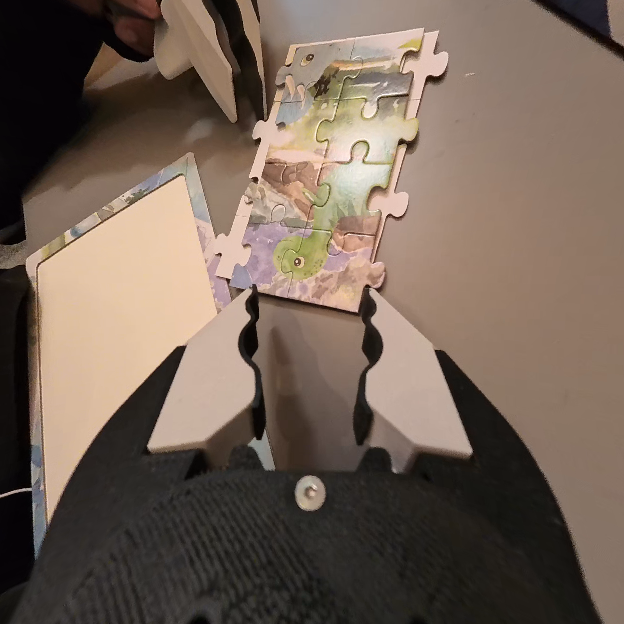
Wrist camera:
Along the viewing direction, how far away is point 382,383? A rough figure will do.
0.08m
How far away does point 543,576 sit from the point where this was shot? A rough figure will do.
0.04m
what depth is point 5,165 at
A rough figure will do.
0.27m
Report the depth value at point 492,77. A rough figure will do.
0.15m
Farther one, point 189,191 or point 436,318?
point 189,191
